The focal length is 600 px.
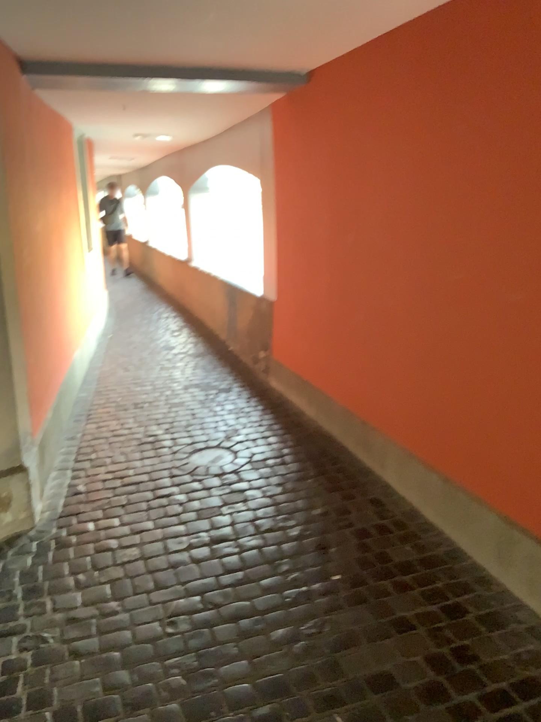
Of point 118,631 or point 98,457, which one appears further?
point 98,457

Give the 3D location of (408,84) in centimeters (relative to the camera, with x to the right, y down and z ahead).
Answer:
(58, -115, 255)

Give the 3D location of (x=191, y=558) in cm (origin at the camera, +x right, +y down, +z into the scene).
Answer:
(-32, 80, 243)

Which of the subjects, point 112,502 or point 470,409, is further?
point 112,502

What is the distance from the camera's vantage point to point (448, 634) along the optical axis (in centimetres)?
201

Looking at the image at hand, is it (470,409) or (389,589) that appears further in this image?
(470,409)

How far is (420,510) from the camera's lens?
2.73 metres

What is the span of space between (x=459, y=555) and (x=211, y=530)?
1.03m

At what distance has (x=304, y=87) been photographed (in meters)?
3.55

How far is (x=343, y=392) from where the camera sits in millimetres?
3490

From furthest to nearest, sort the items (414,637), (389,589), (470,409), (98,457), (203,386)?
(203,386)
(98,457)
(470,409)
(389,589)
(414,637)

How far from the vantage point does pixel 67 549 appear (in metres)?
2.48

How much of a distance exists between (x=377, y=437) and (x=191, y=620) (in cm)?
146

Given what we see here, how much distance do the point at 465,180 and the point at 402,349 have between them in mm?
844

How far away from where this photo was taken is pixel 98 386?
14.7ft

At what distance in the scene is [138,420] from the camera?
12.6 feet

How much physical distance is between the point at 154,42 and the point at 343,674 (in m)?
2.60

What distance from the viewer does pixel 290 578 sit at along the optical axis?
230cm

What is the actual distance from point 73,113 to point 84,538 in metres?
3.16

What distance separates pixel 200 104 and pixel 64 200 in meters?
1.18

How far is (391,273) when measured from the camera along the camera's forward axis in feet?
9.34

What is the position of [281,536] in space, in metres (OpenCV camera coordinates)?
(0.04, 0.75, 2.58)

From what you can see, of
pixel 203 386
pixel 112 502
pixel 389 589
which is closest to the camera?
pixel 389 589
